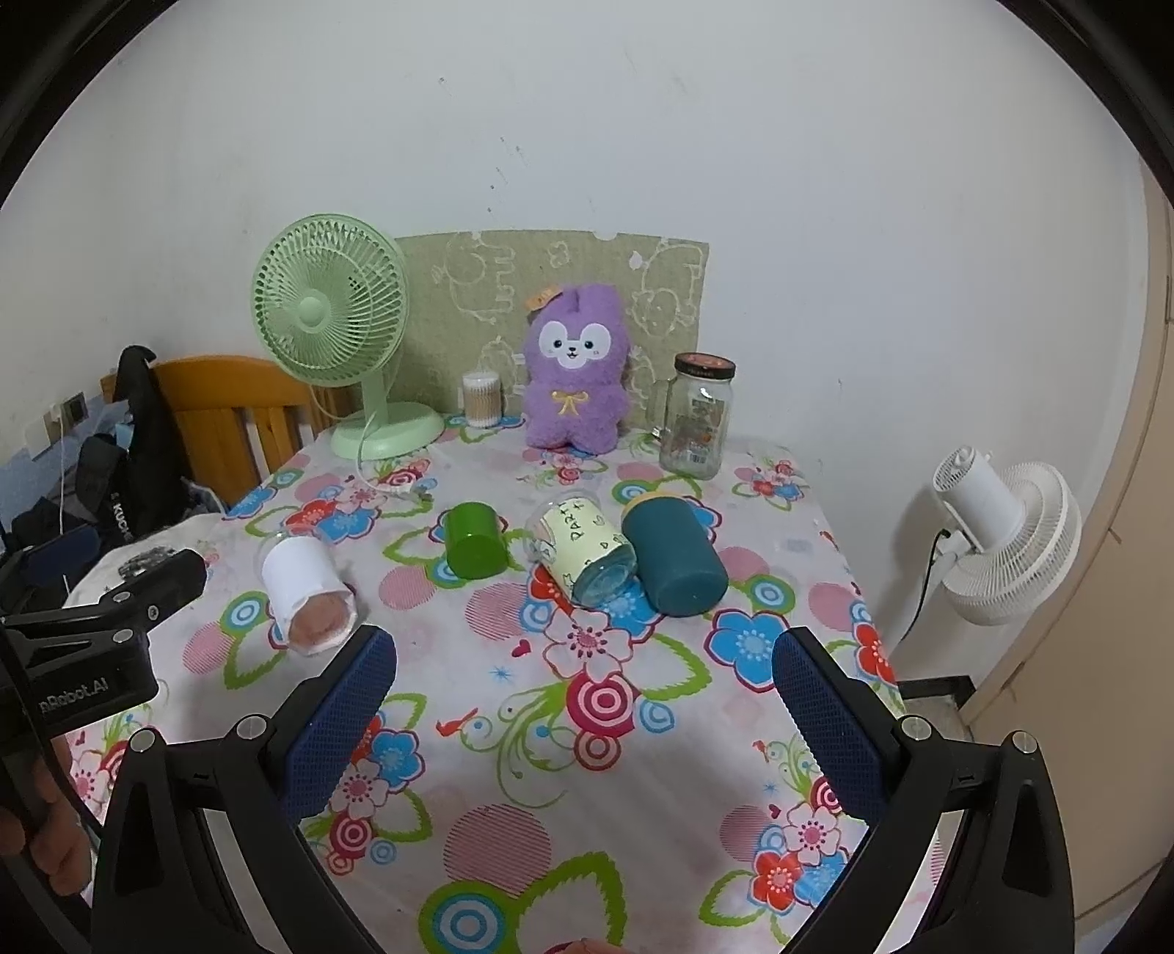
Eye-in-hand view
[request] What depth does the camera see the pale yellow printed cup seen at (584, 549) at? (Unit: metres) Leave out the unit.
[reply] 0.323
[request] What depth does the camera see the dark teal cup seen at (673, 558) at? (Unit: metres) Leave out the unit.
[reply] 0.331
[request] What depth does the camera see the white cup seen at (309, 595) at? (Unit: metres) Leave out the unit.
[reply] 0.261
[request] What depth does the camera see the green cup seen at (475, 540) at? (Unit: metres) Leave out the unit.
[reply] 0.351
